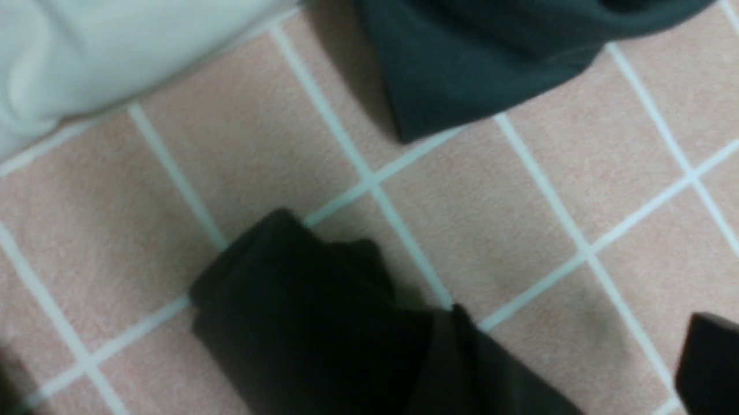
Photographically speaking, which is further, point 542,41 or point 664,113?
point 664,113

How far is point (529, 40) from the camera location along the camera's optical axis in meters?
0.116

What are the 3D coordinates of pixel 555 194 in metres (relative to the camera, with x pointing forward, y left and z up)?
(0.141, -0.047, 0.006)

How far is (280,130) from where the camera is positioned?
5.19 inches

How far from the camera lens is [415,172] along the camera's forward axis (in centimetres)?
13.6

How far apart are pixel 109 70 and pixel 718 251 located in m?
0.164

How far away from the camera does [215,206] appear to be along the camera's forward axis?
12.8 centimetres

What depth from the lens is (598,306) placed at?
0.141 m

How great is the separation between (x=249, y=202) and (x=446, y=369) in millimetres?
66

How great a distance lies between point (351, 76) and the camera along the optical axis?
13.6 centimetres

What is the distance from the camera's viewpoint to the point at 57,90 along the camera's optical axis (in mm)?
115

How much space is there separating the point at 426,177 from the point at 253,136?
1.78 inches

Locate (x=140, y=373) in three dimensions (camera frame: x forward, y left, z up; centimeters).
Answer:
(12.3, 5.6, -3.7)

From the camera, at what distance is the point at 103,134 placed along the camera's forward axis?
0.412 ft

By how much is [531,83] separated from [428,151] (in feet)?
0.100
